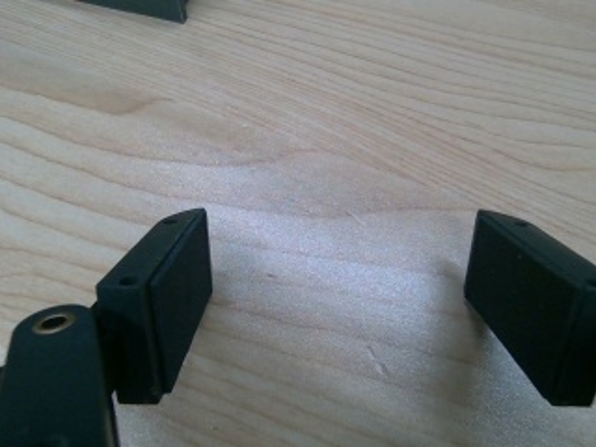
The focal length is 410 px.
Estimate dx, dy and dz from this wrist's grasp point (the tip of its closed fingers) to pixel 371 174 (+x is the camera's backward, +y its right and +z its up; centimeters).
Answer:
(-1.1, 1.1, 2.2)

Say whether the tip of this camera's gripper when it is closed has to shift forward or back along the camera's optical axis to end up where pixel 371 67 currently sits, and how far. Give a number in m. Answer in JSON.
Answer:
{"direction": "forward", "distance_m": 0.033}

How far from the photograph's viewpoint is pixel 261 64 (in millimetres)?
147

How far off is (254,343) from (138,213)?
0.051 metres

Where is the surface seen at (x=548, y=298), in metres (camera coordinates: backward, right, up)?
(-0.067, 0.043, -0.013)

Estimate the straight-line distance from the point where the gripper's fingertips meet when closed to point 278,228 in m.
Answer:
0.018

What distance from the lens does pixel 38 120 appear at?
135mm

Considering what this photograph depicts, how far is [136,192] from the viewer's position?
12.1 centimetres

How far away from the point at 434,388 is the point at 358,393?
0.060 feet

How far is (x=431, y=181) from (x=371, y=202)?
2.0 centimetres

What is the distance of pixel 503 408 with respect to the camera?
9.3cm

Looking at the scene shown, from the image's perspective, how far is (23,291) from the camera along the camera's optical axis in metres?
0.107

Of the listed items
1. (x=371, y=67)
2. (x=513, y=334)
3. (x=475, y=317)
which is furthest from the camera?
(x=371, y=67)

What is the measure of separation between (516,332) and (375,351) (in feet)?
0.113

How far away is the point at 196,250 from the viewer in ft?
0.278

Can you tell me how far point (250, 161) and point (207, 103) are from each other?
2.9 cm

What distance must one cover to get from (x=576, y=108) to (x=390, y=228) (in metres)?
0.083

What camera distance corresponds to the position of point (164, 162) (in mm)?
126

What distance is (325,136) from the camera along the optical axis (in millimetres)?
130

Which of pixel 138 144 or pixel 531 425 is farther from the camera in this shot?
pixel 138 144

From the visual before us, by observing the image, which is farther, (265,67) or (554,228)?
(265,67)

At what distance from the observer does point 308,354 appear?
99 millimetres

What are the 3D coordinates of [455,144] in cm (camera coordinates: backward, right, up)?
(-12.9, 5.1, 2.5)

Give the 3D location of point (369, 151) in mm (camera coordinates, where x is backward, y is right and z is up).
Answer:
(-128, 23, 23)

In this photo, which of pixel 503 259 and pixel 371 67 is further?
pixel 371 67

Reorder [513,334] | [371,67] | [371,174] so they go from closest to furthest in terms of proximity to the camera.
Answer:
[513,334] < [371,174] < [371,67]

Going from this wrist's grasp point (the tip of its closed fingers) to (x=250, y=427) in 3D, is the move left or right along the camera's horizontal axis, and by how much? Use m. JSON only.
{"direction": "left", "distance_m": 0.022}
